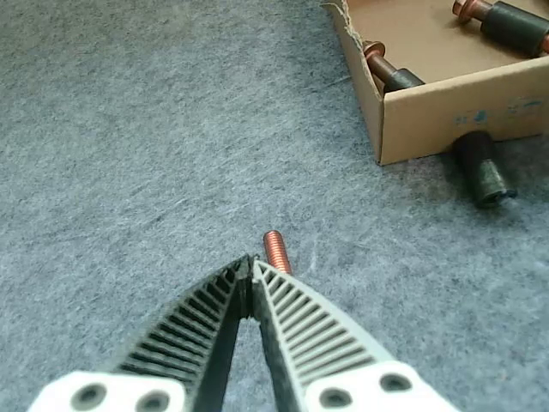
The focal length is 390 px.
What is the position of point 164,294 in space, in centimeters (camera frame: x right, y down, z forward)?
(-5.7, 4.6, 20.3)

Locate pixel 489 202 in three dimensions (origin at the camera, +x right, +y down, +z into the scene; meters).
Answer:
(0.099, -0.002, 0.180)

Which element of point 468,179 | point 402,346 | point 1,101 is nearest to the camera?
point 402,346

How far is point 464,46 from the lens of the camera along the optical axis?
23.5 centimetres

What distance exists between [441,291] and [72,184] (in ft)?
0.744

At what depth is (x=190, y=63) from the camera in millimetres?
283

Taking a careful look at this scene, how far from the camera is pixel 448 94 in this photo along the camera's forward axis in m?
0.165

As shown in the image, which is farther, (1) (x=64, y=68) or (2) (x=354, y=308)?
(1) (x=64, y=68)

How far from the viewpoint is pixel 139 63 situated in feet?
0.973

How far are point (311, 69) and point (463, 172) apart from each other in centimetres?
11.9

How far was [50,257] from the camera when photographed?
0.230m

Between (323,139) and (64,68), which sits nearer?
(323,139)

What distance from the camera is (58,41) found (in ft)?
1.093

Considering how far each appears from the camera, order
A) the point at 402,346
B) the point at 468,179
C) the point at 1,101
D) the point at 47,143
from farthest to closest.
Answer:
the point at 1,101, the point at 47,143, the point at 468,179, the point at 402,346

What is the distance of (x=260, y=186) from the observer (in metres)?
0.221

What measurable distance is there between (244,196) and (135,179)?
75mm

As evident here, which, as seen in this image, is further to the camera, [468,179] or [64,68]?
[64,68]

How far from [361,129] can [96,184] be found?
0.169 metres

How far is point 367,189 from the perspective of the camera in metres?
0.206

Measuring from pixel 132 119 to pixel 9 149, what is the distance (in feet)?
0.320

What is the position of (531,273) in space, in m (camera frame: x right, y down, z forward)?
(0.113, 0.029, 0.170)

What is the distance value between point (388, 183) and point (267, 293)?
118mm

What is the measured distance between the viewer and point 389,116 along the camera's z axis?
0.174 meters
